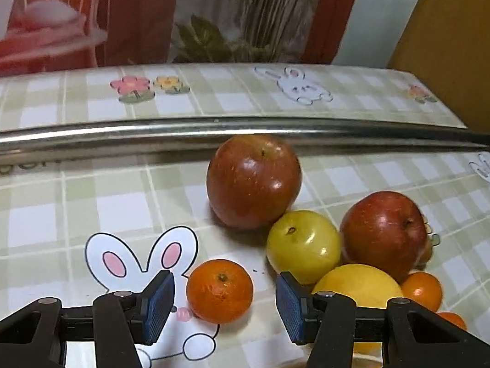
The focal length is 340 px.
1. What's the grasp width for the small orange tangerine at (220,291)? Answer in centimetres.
3.8cm
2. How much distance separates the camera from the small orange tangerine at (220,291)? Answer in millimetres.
179mm
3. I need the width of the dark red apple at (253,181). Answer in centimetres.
6.2cm
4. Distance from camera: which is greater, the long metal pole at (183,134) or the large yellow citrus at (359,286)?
The long metal pole
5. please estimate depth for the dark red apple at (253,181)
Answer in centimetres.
20.7cm
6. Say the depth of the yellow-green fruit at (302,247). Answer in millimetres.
196mm
